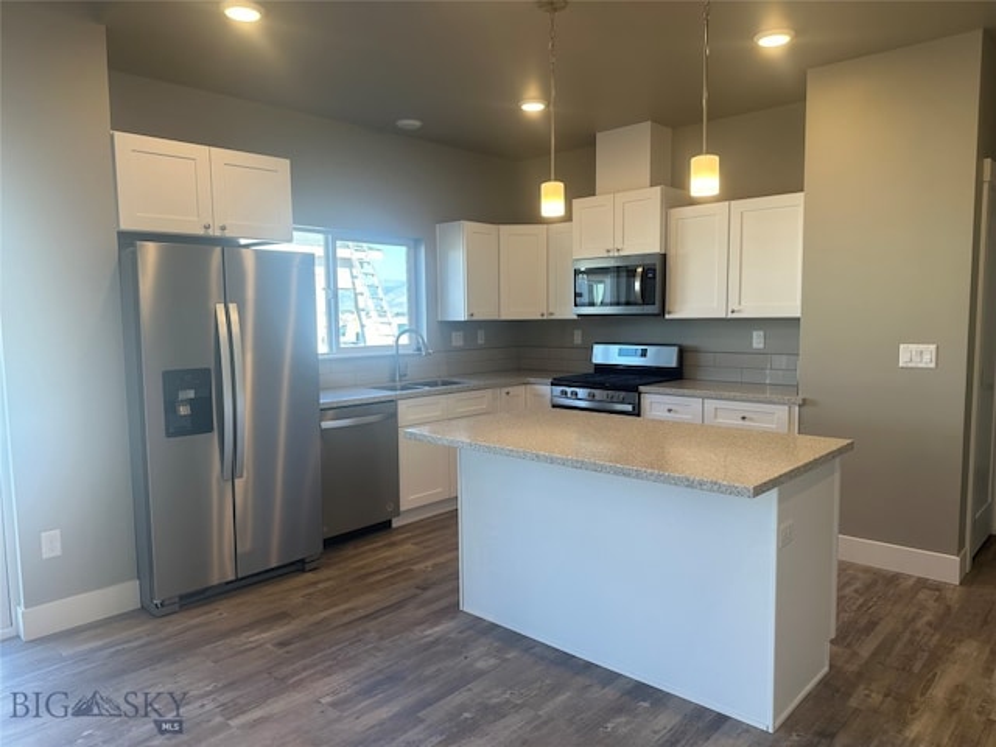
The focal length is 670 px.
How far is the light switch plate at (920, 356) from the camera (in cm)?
345.9
